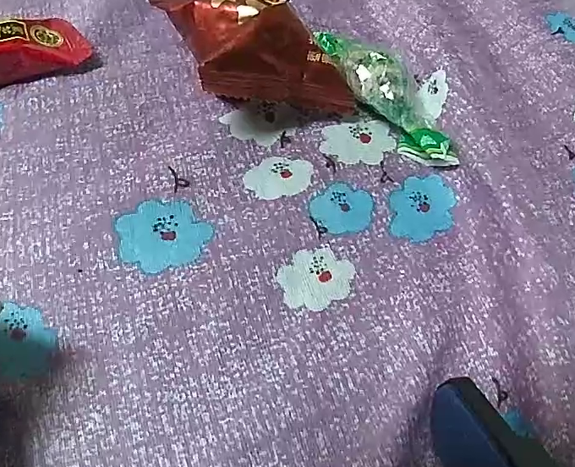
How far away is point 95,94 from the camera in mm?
164

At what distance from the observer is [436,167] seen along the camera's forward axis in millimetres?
158

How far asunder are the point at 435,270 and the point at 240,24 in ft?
0.30

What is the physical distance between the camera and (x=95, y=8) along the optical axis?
19.2cm

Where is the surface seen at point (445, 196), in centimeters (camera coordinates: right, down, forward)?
(4.7, -1.1, 15.1)

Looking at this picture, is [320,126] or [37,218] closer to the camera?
[37,218]

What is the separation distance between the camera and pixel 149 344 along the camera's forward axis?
11.6 cm

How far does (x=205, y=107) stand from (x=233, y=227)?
4.8 centimetres

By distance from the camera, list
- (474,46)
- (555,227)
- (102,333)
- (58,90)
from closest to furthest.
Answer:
1. (102,333)
2. (555,227)
3. (58,90)
4. (474,46)

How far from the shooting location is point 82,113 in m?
0.16

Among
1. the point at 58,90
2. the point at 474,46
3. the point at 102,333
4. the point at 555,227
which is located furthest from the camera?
the point at 474,46

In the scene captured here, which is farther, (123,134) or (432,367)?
(123,134)

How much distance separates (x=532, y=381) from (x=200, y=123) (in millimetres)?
120

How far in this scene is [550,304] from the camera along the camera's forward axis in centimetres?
11.8

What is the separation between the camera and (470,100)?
0.16 m

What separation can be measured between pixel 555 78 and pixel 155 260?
6.52 inches

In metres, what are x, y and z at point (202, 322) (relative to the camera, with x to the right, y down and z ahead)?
(-0.020, 0.021, 0.121)

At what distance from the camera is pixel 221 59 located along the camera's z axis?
14.9 cm

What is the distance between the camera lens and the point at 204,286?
0.13 metres

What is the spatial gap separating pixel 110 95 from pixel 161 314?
8.5 centimetres

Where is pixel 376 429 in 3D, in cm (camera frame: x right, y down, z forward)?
(2.1, 4.3, 10.9)

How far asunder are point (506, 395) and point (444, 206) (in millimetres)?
59

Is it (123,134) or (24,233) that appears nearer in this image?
(24,233)
